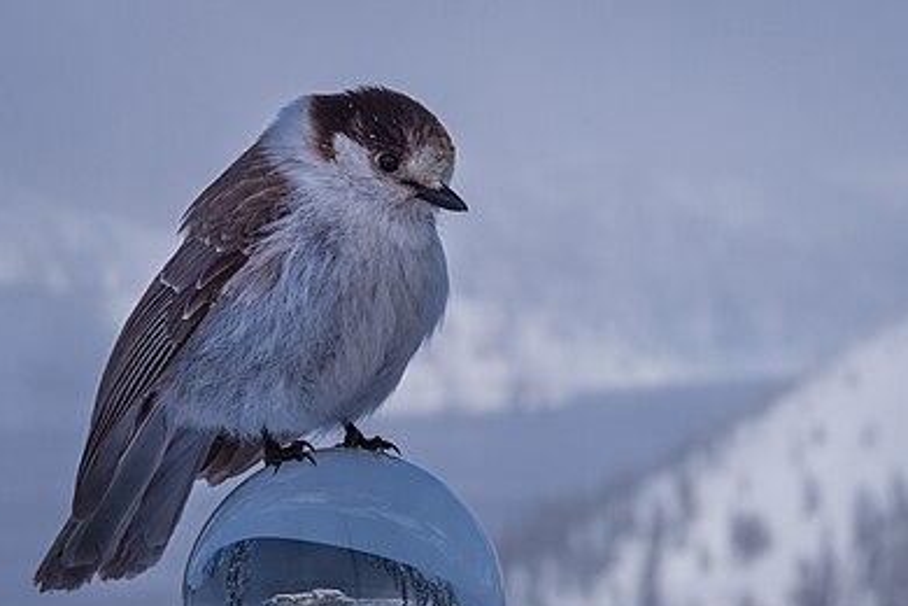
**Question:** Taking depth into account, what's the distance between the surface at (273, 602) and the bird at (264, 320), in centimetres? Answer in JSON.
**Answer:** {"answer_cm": 13.6}

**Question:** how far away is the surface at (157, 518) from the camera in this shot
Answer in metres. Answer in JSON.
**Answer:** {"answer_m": 0.995}

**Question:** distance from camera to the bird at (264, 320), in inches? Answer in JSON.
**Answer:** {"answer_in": 37.3}

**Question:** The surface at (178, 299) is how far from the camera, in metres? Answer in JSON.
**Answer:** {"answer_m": 0.961}

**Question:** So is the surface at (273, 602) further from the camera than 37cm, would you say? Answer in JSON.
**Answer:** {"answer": true}

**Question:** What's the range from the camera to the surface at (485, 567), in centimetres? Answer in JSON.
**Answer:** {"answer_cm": 86.5}

